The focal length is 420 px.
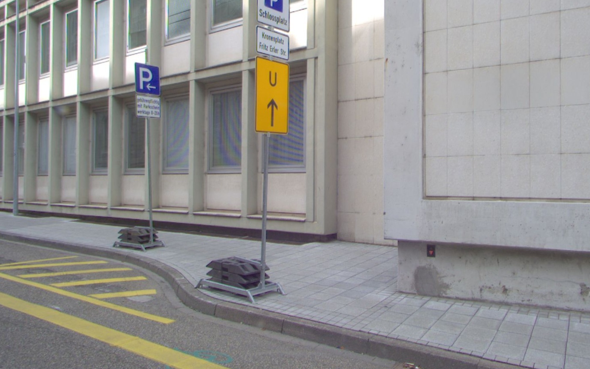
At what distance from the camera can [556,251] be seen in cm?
440

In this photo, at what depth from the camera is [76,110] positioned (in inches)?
627

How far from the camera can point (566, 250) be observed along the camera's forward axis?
14.3ft

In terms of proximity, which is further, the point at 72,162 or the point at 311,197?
the point at 72,162

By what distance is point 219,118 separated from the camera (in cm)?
1195

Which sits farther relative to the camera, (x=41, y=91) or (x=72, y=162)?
(x=41, y=91)

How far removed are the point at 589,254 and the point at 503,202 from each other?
38.7 inches

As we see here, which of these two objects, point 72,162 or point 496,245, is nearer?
point 496,245

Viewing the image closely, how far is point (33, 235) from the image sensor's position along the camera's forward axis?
37.6 feet

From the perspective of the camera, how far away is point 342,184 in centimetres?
944

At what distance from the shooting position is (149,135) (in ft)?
41.9

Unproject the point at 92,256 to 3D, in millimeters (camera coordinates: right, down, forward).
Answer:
(-4214, 1438, 9195)

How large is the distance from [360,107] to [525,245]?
5240 millimetres

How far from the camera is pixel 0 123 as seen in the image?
19821 millimetres

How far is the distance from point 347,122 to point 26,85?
608 inches

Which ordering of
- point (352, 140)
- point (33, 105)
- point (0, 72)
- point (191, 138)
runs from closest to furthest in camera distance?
point (352, 140), point (191, 138), point (33, 105), point (0, 72)

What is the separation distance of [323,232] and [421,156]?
167 inches

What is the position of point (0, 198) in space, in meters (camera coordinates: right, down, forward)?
(-12.72, 0.57, 19.25)

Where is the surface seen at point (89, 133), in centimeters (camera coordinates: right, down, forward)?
(-717, -173, 1528)

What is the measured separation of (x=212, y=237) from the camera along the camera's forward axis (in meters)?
10.3

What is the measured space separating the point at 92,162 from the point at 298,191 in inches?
353

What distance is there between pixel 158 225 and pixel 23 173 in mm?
9330

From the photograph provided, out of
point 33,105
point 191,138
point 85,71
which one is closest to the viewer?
point 191,138
